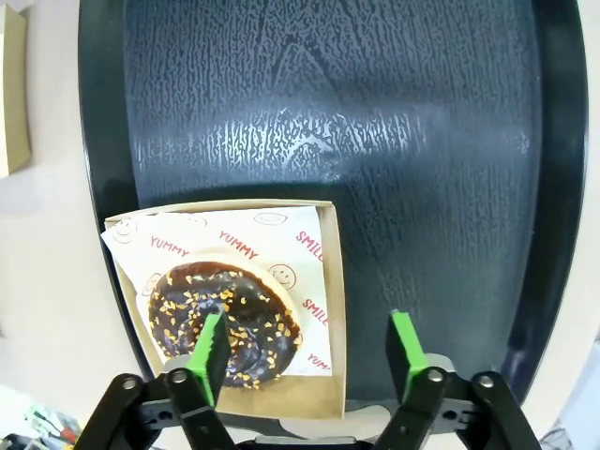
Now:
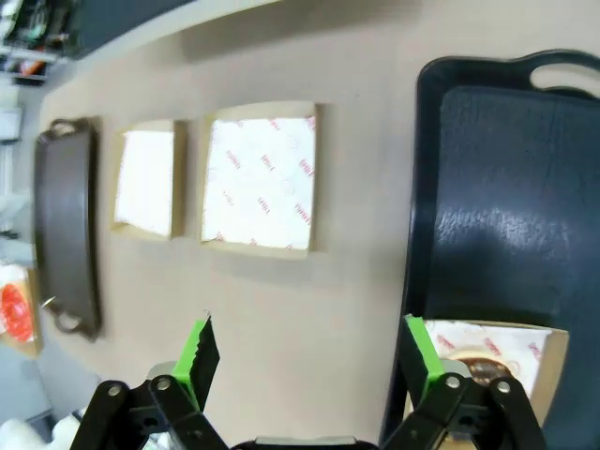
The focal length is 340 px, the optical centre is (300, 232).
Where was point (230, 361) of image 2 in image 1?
[18, 314]
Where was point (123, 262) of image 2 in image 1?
out of view
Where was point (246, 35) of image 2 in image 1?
out of view
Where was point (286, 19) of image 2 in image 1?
out of view
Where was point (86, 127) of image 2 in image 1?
out of view
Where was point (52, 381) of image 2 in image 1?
out of view
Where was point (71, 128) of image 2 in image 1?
out of view
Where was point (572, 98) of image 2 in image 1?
out of view
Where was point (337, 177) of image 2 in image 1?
[40, 72]
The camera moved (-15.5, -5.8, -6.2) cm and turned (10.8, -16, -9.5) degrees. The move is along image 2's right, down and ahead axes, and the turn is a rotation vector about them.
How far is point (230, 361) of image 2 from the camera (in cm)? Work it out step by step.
Match in image 1: (18, 314)
Lens distortion: too large to triangulate
Depth by eye ≈ 39.7 cm
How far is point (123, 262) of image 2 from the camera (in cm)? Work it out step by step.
Match in image 1: out of view, so can't triangulate
Depth by eye ≈ 46.9 cm
